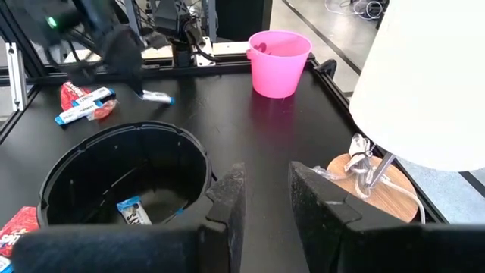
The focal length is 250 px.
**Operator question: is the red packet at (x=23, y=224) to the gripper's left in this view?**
Yes

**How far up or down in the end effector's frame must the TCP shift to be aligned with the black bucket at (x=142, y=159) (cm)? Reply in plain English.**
The up/down offset of the black bucket at (x=142, y=159) from the tool axis, in gripper coordinates, is 10.4 centimeters down.

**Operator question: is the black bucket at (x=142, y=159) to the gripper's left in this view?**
Yes

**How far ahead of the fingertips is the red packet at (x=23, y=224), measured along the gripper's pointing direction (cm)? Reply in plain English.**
Projected onto the approach axis, the distance from the fingertips to the red packet at (x=23, y=224) comes to 18.9 centimeters.

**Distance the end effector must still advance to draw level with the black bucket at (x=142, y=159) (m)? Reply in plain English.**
The forward offset of the black bucket at (x=142, y=159) from the gripper's fingertips along the tool axis is 0.228 meters.

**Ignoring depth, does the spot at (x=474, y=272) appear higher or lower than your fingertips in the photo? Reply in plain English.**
The spot at (x=474, y=272) is lower in the photo.

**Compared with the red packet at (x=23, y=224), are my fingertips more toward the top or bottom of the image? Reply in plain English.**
The fingertips are nearer the top of the image than the red packet at (x=23, y=224).

